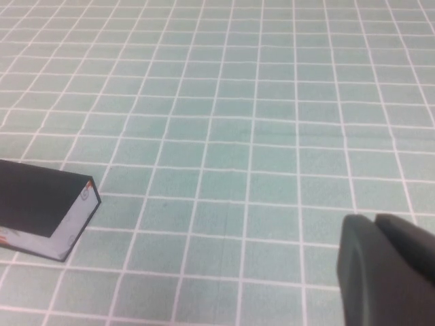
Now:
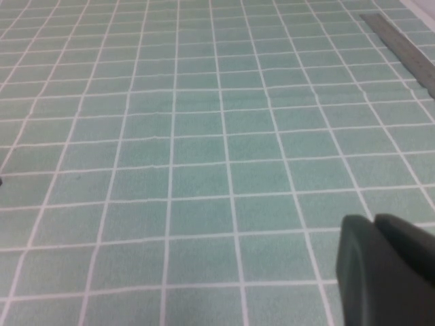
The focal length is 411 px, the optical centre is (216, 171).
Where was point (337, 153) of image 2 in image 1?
[408, 210]
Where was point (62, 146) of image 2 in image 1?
[151, 169]
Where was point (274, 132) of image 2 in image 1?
[348, 177]
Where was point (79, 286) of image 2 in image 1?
[166, 315]
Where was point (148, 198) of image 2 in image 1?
[225, 235]
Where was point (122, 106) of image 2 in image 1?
[204, 131]
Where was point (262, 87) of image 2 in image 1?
[339, 123]
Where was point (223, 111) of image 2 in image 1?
[299, 147]
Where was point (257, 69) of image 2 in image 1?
[336, 101]
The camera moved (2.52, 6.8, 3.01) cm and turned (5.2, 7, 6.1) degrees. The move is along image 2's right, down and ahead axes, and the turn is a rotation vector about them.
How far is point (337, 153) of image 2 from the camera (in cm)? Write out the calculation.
Match in image 1: (408, 210)
Lens distortion: small
With the camera's turn undone = (408, 210) rotated by (-5.2, -7, -6.1) degrees = (356, 228)
Disparity in y = 228 - 153 = 75 px
Pixels from centre = 228 - 171 = 57 px
Depth = (focal length * move down - pixels from centre * move ahead) / disparity = (411 * 6.8 - 57 * 3.01) / 75 = (2794.8 - 171.57) / 75 = 2623.23 / 75 = 35.0 cm
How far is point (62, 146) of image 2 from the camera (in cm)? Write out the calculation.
Match in image 1: (151, 169)
Lens distortion: small
With the camera's turn undone = (151, 169) rotated by (-5.2, -7, -6.1) degrees = (100, 217)
Disparity in y = 217 - 146 = 71 px
Pixels from centre = 217 - 171 = 46 px
Depth = (focal length * move down - pixels from centre * move ahead) / disparity = (411 * 6.8 - 46 * 3.01) / 71 = (2794.8 - 138.46) / 71 = 2656.34 / 71 = 37.4 cm
